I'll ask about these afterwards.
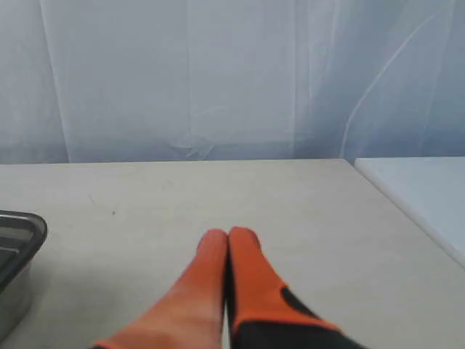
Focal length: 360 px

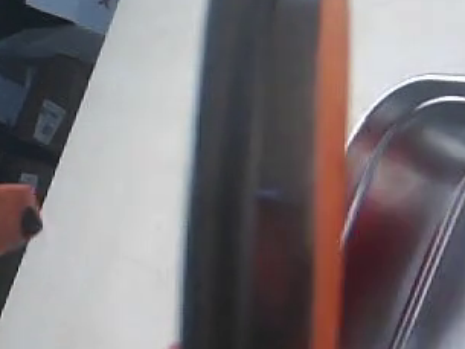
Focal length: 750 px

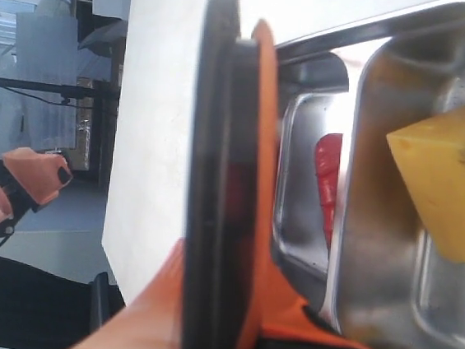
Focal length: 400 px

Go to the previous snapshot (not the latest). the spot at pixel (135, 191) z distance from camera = 28 inches.
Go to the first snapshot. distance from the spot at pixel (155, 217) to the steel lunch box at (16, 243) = 8 inches.
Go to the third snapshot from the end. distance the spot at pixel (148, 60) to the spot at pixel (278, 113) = 11 inches.
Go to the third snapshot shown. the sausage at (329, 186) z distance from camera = 9 inches.
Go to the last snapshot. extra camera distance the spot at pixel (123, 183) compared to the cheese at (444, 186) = 27 inches.
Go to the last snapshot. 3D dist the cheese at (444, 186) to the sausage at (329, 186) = 3 inches.
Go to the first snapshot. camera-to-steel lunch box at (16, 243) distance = 13 inches.
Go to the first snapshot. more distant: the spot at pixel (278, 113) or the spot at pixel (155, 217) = The spot at pixel (278, 113).
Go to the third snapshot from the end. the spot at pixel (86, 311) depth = 14 inches.
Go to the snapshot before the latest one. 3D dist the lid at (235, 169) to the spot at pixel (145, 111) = 28 inches.
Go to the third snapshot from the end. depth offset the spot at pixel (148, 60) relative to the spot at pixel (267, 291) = 23 inches.
